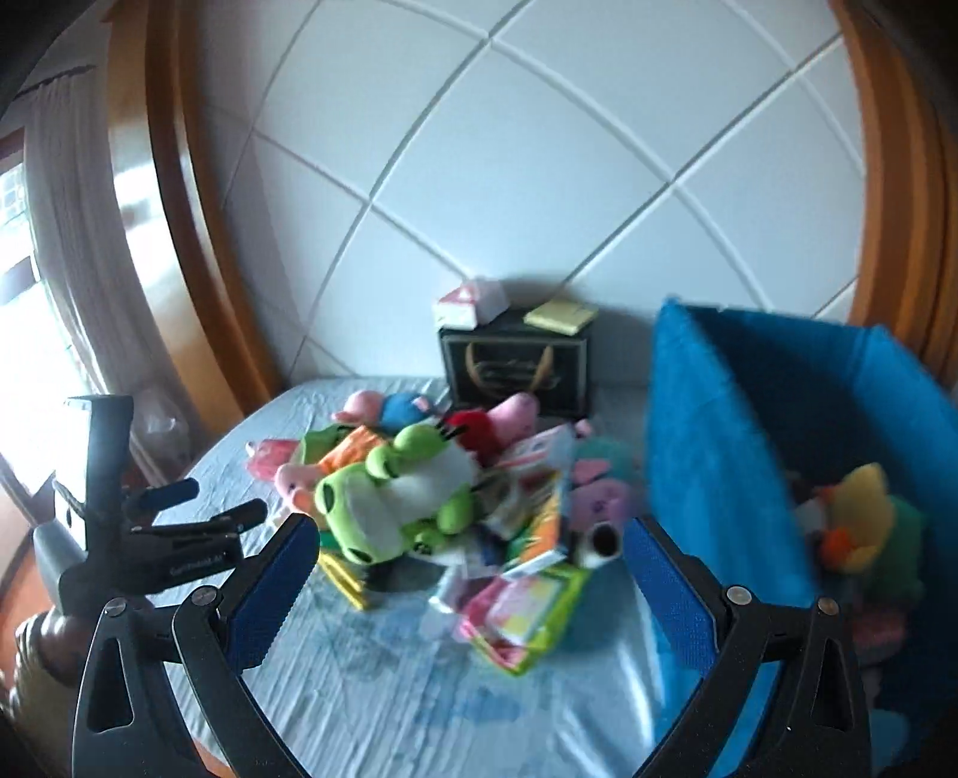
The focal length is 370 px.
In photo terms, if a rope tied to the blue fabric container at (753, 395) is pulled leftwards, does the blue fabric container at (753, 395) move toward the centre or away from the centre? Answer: toward the centre
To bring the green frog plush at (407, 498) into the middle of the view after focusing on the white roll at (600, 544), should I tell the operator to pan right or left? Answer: left
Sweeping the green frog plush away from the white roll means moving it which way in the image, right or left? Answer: left
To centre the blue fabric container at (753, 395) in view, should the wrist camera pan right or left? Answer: right
